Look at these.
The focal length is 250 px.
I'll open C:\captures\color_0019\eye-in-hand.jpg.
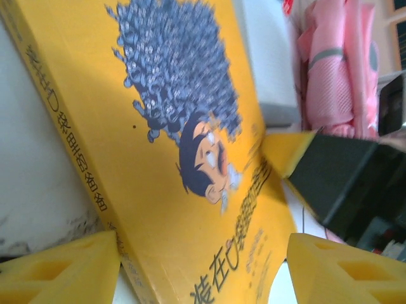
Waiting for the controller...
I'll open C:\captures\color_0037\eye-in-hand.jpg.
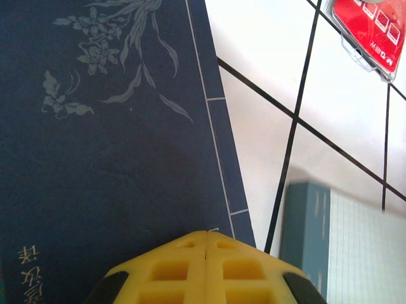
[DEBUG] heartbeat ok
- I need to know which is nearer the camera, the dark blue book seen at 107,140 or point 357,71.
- I'd say the dark blue book seen at 107,140.
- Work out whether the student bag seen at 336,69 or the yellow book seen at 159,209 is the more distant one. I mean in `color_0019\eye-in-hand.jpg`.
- The farther one is the student bag.
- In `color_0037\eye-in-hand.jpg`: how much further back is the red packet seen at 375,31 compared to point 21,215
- 138 millimetres, approximately.
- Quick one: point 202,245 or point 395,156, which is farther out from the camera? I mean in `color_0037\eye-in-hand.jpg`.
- That's point 395,156.
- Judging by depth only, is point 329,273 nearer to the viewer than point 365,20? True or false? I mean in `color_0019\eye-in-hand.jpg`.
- true
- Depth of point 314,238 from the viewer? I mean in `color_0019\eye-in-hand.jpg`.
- Roughly 85 millimetres.
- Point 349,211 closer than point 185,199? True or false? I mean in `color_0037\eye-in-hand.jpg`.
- false
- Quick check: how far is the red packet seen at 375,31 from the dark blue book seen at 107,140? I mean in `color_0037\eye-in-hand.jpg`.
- 236 millimetres or so.
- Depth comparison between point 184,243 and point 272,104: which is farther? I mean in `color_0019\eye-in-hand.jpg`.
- I think point 272,104.
